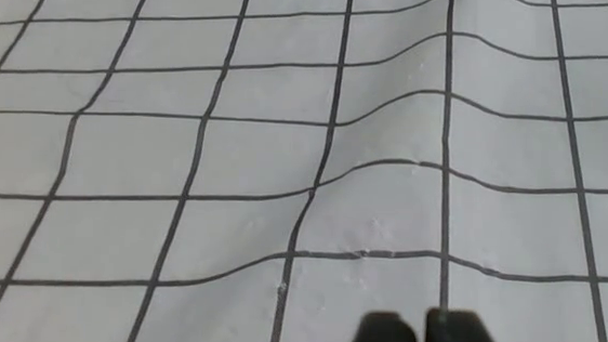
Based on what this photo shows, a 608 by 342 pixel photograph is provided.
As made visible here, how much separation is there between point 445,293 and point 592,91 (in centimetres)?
12.3

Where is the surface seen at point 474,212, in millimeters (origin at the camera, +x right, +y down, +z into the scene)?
(56, 14, 317)

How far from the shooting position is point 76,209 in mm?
350

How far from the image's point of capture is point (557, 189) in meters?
0.33

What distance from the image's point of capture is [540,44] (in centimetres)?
39.4

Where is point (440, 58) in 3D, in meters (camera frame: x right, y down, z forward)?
(0.053, -0.043, 0.372)

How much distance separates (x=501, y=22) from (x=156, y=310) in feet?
0.61

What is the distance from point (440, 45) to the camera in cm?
37.9

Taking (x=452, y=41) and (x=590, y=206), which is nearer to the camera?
(x=590, y=206)

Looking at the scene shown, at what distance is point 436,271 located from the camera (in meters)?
0.29

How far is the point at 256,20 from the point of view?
432 mm

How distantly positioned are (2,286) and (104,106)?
3.71 inches

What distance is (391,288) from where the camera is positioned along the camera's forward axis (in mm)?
292

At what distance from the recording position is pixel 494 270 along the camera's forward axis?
0.30 metres

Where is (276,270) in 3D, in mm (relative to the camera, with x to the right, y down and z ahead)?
(-8, 30, 304)

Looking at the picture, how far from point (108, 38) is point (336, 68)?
105 mm

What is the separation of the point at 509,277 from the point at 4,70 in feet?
0.77

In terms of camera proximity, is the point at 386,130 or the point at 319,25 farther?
the point at 319,25

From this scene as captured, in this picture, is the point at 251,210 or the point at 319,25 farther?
the point at 319,25

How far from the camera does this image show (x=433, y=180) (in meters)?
0.32

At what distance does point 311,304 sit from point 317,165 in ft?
0.24
